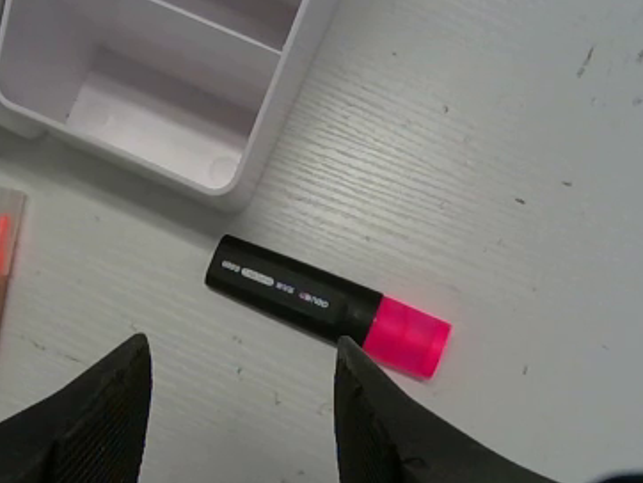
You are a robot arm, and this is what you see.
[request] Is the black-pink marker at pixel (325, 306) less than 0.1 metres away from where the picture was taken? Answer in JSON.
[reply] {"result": false}
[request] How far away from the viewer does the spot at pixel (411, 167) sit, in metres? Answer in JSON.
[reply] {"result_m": 0.313}
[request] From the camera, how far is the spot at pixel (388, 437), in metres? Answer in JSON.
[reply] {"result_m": 0.090}
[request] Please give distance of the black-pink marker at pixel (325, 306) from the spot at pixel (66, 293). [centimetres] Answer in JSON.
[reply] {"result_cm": 11.6}
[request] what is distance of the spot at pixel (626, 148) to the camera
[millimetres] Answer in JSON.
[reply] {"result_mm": 317}
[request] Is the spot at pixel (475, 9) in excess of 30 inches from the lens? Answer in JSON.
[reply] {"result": false}
